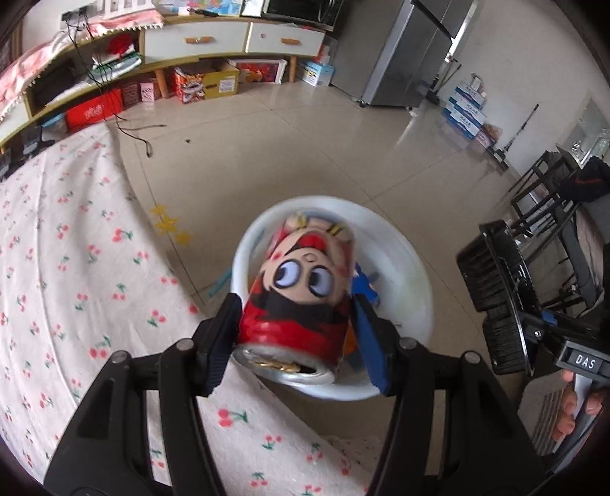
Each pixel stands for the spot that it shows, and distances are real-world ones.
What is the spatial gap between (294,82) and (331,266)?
1.506 metres

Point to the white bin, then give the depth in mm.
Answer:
[416, 305], 209 mm

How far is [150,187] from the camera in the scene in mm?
559

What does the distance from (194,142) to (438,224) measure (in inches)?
37.36

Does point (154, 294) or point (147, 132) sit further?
point (147, 132)

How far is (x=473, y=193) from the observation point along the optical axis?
109.5 centimetres

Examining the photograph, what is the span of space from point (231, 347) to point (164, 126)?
3.040 feet

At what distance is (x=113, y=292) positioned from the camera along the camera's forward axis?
4.88 inches

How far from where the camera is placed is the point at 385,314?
0.257 metres

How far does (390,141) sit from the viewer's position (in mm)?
1076

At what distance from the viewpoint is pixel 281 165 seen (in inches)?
28.79

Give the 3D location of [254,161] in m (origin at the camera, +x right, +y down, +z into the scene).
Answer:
(-0.130, -0.250, 0.710)

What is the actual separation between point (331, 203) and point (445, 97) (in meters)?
3.509

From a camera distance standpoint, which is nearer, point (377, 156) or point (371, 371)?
point (371, 371)

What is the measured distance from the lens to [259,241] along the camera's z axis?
19.5cm

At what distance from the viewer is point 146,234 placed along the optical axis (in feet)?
0.516

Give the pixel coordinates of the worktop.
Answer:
[76,267]

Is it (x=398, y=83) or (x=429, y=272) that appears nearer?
(x=429, y=272)

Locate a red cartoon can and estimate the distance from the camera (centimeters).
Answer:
(301, 294), 9.1 centimeters

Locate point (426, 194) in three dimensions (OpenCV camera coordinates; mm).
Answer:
(564, -199, 886)
